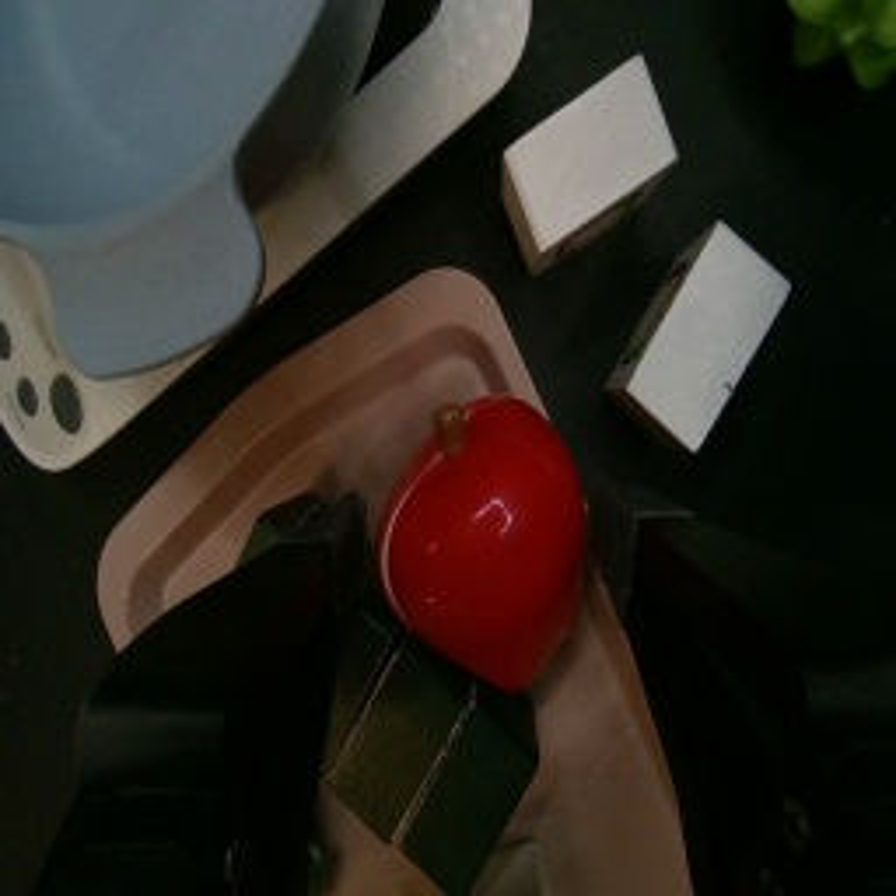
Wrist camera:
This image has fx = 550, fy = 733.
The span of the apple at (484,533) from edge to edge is 1.7 inches.
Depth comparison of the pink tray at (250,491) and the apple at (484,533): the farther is the pink tray.
